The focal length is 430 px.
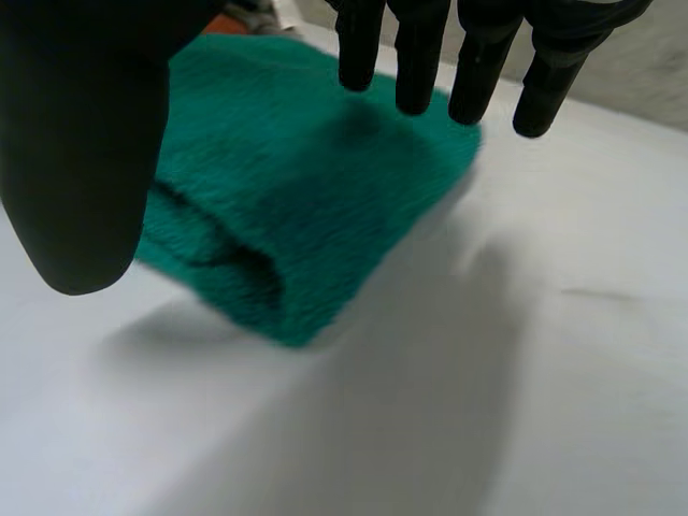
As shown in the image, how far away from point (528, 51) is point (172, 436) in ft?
2.220

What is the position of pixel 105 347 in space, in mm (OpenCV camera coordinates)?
(-72, 29, 129)

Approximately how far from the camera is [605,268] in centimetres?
20.0

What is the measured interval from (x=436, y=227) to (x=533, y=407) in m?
0.101

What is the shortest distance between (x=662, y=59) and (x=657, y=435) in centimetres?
58.2

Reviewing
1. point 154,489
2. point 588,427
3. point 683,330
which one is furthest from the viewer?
point 683,330

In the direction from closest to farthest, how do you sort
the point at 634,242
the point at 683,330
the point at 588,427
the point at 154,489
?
the point at 154,489, the point at 588,427, the point at 683,330, the point at 634,242

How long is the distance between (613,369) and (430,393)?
0.228 feet

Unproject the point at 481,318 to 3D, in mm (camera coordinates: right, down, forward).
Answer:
(52, 24, 158)

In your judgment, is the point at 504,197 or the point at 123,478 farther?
the point at 504,197

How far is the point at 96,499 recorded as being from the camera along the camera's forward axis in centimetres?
10.1

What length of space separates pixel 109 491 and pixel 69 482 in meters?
0.010

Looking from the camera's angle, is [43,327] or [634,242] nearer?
[43,327]

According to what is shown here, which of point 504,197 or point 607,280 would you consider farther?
point 504,197

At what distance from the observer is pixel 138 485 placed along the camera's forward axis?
102mm

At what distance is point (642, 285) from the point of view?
7.57 inches

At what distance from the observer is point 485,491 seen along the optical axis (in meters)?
0.106

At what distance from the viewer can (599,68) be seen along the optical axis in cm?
56.2

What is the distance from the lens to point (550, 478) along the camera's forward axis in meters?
0.110

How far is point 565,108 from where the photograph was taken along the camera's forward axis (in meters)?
0.517

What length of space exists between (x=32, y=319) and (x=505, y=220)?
0.210 meters

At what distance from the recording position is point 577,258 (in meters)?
0.204

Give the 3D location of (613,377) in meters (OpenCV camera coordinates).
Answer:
(0.092, 0.042, 0.142)
